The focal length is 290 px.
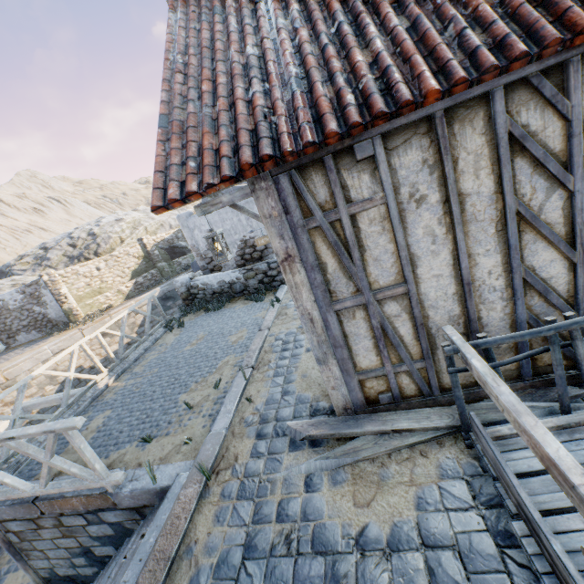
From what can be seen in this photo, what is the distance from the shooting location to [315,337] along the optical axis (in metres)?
3.15

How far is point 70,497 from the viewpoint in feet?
13.0

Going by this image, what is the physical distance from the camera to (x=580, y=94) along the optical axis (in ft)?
6.84

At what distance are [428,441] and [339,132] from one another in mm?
2968

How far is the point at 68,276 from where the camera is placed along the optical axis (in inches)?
660

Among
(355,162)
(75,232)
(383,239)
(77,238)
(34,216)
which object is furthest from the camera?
(34,216)

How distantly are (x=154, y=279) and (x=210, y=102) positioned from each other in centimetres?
1885

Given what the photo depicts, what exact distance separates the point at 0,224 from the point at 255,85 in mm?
68388

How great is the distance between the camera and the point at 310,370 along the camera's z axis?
472 centimetres

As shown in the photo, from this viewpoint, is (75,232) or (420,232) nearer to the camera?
(420,232)

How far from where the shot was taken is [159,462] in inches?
157

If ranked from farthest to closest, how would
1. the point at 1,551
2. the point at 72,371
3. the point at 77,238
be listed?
the point at 77,238 > the point at 1,551 > the point at 72,371

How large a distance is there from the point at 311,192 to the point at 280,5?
2519 millimetres

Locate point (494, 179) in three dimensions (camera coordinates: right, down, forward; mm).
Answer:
(1651, -920, 2385)

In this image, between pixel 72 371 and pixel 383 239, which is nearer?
pixel 383 239

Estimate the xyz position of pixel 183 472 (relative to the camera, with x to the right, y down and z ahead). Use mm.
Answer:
(-1359, 2265, 3670)

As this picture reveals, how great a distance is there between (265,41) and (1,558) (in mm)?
12854

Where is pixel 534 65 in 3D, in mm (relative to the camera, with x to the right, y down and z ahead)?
(1703, -1594, 2053)

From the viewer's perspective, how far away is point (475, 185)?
242 centimetres

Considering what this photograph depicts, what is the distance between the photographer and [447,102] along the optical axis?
2.20 m

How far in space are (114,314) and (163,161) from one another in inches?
592

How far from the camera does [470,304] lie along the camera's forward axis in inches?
109

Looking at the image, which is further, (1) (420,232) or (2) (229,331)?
(2) (229,331)
